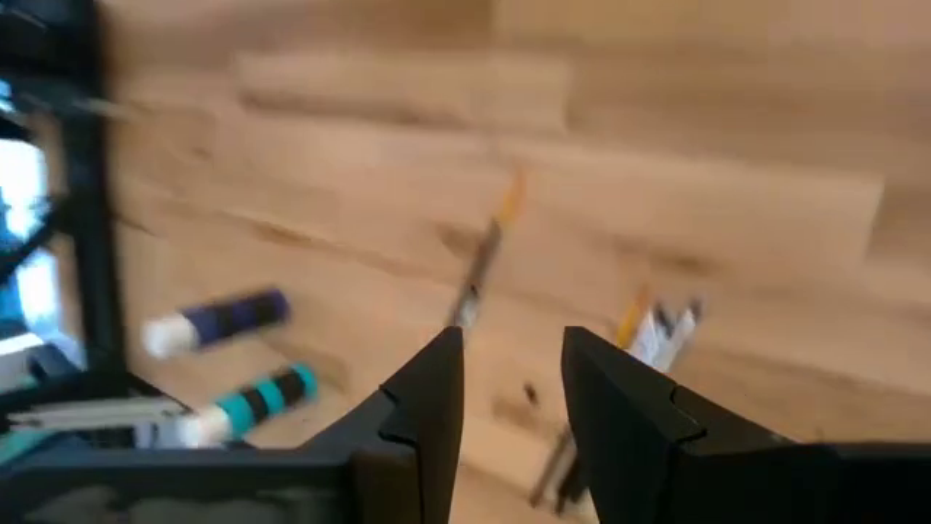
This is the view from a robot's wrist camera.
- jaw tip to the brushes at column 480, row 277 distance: 7 inches
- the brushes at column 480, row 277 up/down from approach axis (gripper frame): 2 inches down
